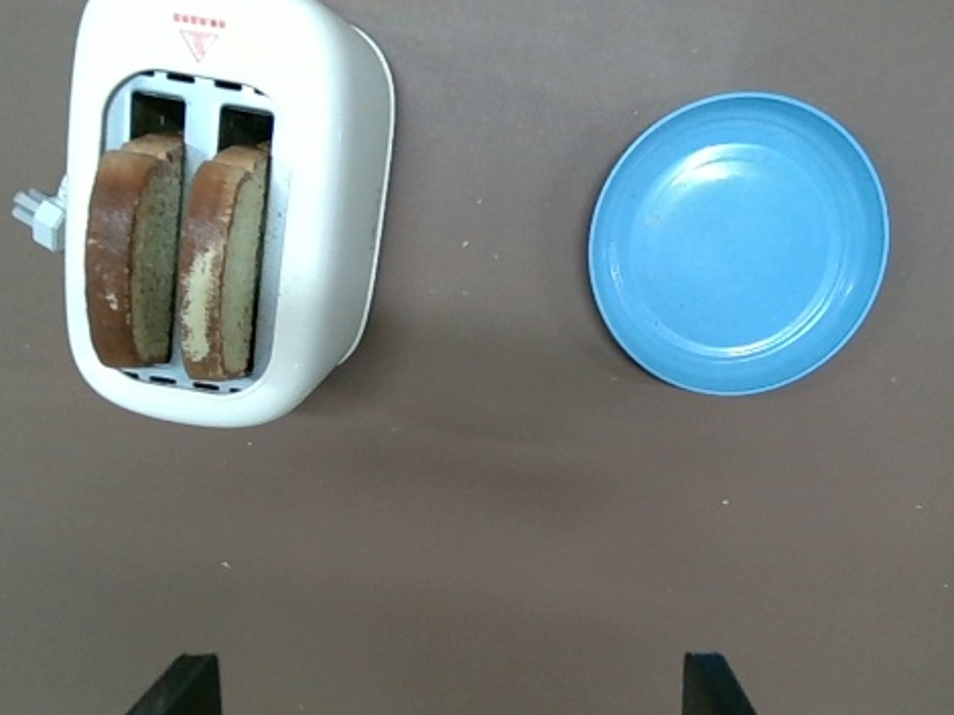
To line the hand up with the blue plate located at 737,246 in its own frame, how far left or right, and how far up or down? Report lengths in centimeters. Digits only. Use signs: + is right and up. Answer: [16.8, 11.4]
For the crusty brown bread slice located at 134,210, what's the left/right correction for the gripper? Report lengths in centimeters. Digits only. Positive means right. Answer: -14.5
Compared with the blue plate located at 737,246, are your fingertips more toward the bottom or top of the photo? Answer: Bottom.
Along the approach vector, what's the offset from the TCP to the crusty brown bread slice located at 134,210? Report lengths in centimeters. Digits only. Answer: 17.4
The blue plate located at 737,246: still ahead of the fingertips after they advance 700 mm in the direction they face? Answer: No.
